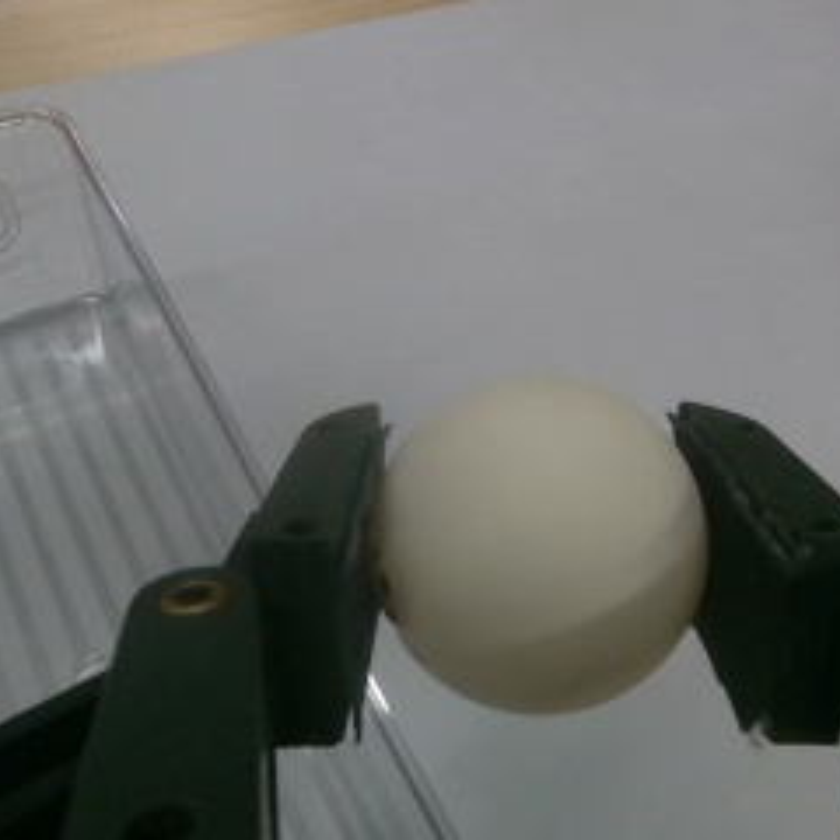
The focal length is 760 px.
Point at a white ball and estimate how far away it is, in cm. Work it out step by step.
Pixel: (540, 533)
Edge pixels: (379, 546), (705, 546)
Apparent size = 705 − 379 = 326 px
Real size ≈ 3.7 cm
Distance from the camera = focal length × real size / apparent size = 760 × 3.7 / 326 = 8.6 cm
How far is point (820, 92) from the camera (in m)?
0.420
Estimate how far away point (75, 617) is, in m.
0.208
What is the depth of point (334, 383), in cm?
26.4
